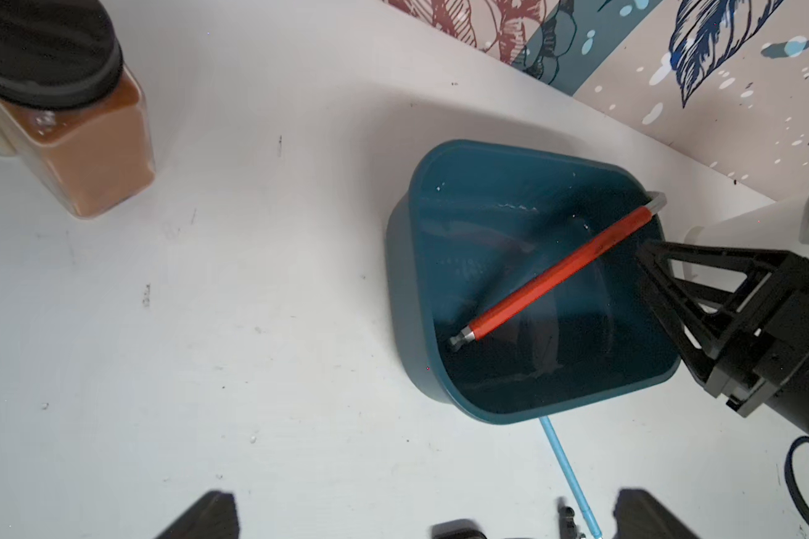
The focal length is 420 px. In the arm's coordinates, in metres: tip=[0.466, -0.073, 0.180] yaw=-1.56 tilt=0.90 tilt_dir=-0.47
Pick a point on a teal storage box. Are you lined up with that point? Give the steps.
Teal storage box: pixel (498, 208)
Going straight down, the gripper lands at: (277, 449)
Gap right in the picture: about 0.161 m
Gap up in the picture: about 0.172 m
Picture right, in the arm's axes = (cos(yaw), sin(yaw)) = (cos(-1.56), sin(-1.56)) = (0.011, -1.000)
Picture up, in the arm's axes = (-sin(yaw), cos(yaw)) = (1.000, 0.011)
Move = gap right * picture right + gap up * picture up = 0.161 * (0.011, -1.000) + 0.172 * (1.000, 0.011) = (0.174, -0.159) m
Goal = tip + move = (0.466, -0.073) + (0.174, -0.159) = (0.640, -0.232) m
Length of the move = sqrt(0.174^2 + (-0.159)^2) = 0.236 m
Lined up (within 0.02 m)? 0.236 >= 0.02, so no
